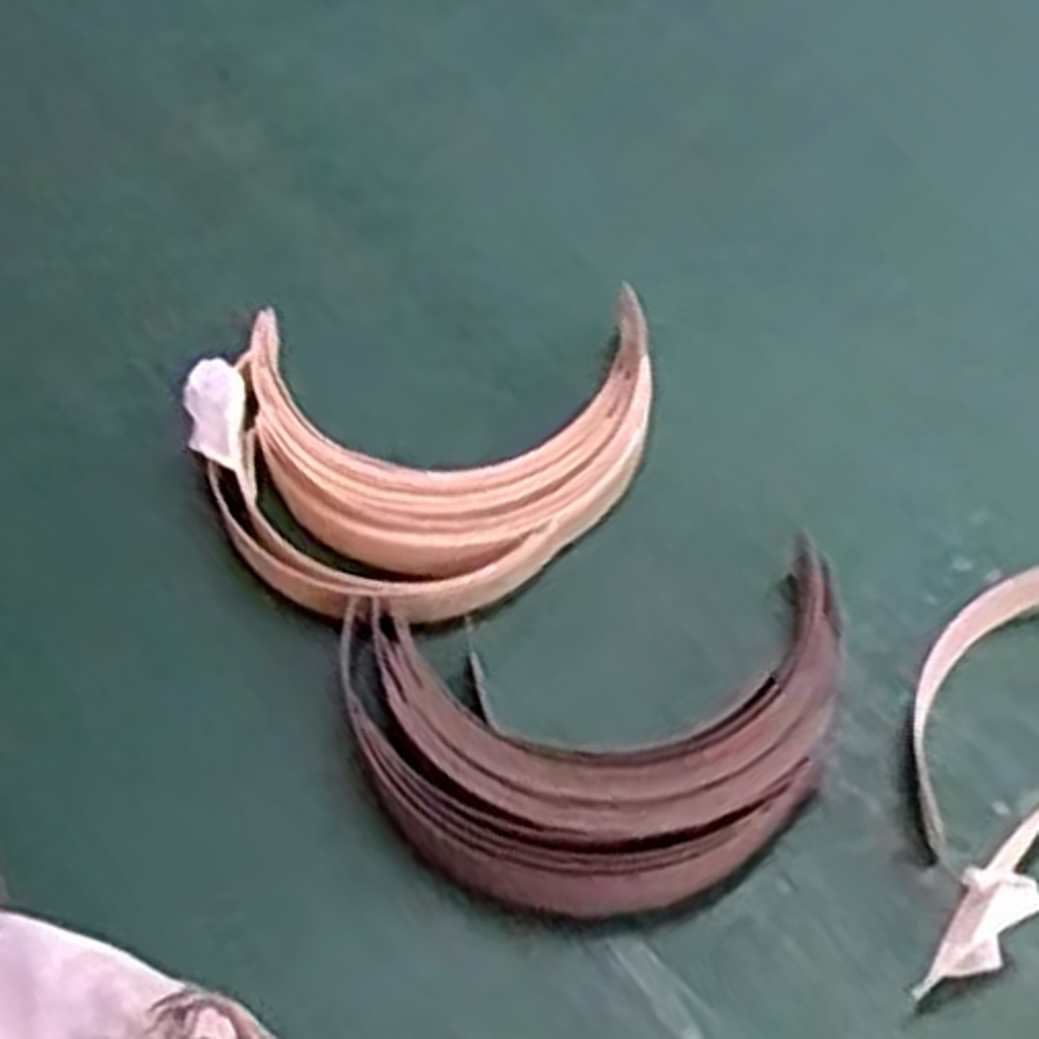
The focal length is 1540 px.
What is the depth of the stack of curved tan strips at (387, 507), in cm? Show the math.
Opposite edges: (187, 443), (647, 443)
Real span ≈ 17.4 cm
Apparent span = 647 - 187 = 460 px
Depth = focal length * real span / apparent span = 1540 * 17.4 / 460 = 58.3 cm
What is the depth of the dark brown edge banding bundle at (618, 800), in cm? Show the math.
Opposite edges: (343, 722), (834, 722)
Real span ≈ 15.8 cm
Apparent span = 834 - 343 = 491 px
Depth = focal length * real span / apparent span = 1540 * 15.8 / 491 = 49.6 cm
